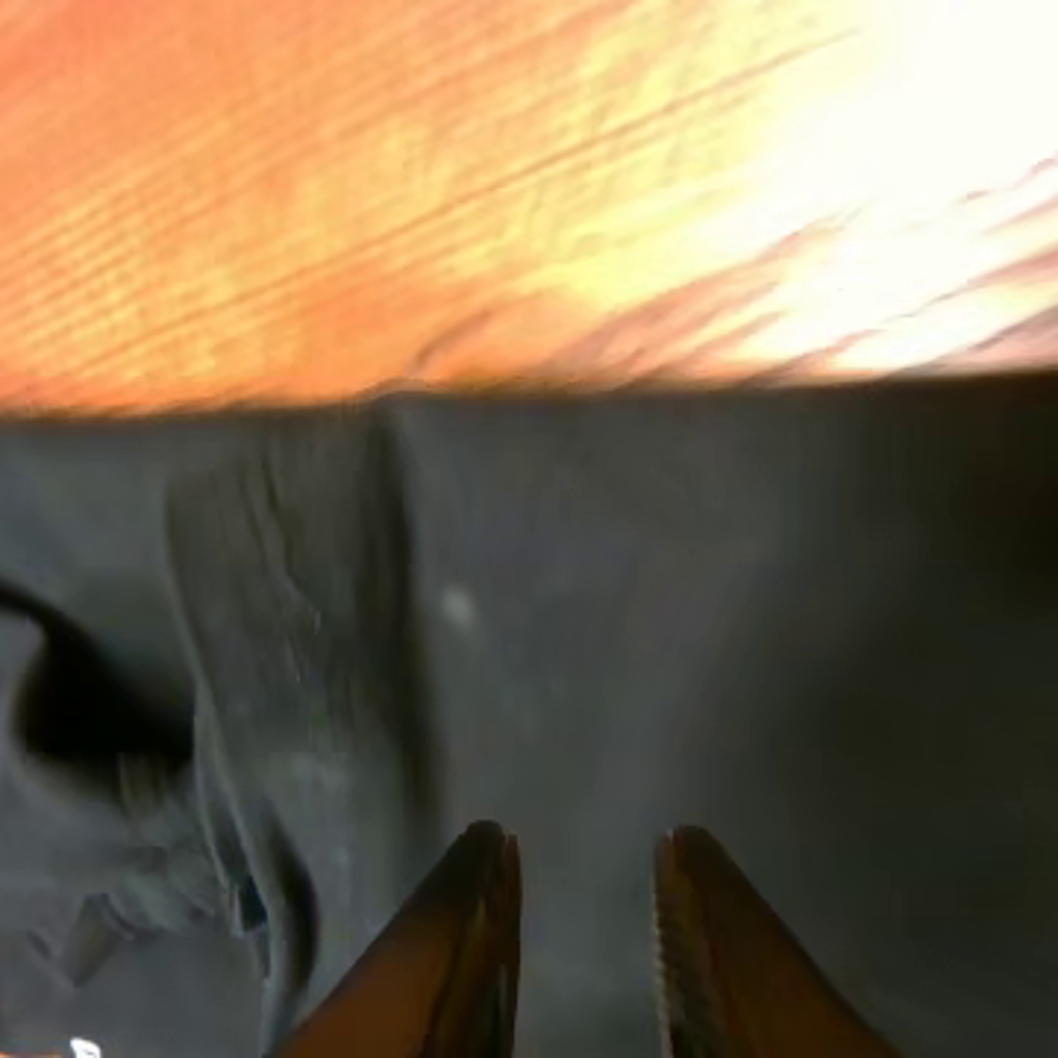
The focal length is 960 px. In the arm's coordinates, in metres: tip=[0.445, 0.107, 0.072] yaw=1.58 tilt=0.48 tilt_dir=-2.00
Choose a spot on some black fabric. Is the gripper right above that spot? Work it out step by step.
Black fabric: at (163, 659)
Spot straight below the gripper: (773, 637)
Gap right in the image ≈ -0.141 m
Gap up in the image ≈ -0.026 m
Image right, in the arm's axes = (cos(yaw), sin(yaw)) = (cos(1.58), sin(1.58)) = (-0.009, 1.000)
Image up, in the arm's axes = (-sin(yaw), cos(yaw)) = (-1.000, -0.009)
Move = gap right × image right + gap up × image up = -0.141 × (-0.009, 1.000) + (-0.026) × (-1.000, -0.009) = (0.027, -0.141) m
Target = tip + move = (0.445, 0.107) + (0.027, -0.141) = (0.472, -0.034) m
Distance to move = √(0.027² + (-0.141)²) = 0.144 m
Lined up (within 0.02 m)? 0.144 ≥ 0.02, so no
